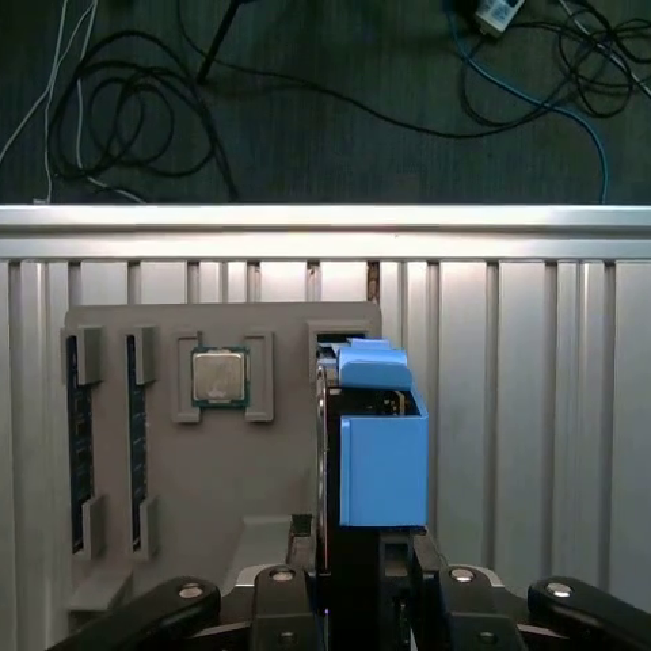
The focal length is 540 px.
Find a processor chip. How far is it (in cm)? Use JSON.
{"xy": [217, 366], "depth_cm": 33.7}
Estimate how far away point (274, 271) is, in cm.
35.8
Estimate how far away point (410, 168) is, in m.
1.197
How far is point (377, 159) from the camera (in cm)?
119.3
